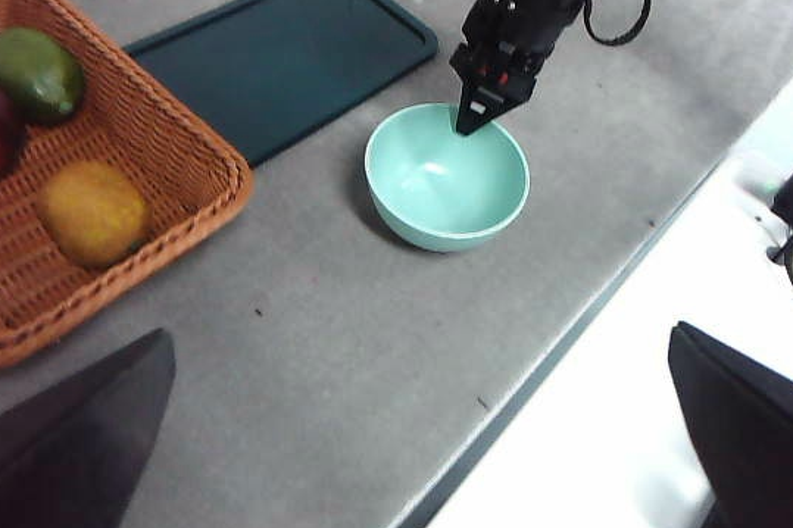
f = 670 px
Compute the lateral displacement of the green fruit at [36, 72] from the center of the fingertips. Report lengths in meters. Left 0.267 meters
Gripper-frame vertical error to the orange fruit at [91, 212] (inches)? Down 3.4 inches
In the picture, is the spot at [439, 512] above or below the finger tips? Below
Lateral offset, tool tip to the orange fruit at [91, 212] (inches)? Left 8.0 inches
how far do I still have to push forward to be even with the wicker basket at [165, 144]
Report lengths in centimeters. Roughly 33.8 centimeters
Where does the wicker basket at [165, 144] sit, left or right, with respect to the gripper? Left
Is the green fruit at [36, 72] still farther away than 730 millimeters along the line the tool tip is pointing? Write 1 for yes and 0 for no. 0
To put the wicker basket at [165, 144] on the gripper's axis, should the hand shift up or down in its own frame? Down
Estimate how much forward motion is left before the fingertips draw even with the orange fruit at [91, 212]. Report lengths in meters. Roughly 0.269 meters
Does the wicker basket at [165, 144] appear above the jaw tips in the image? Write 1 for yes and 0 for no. 1
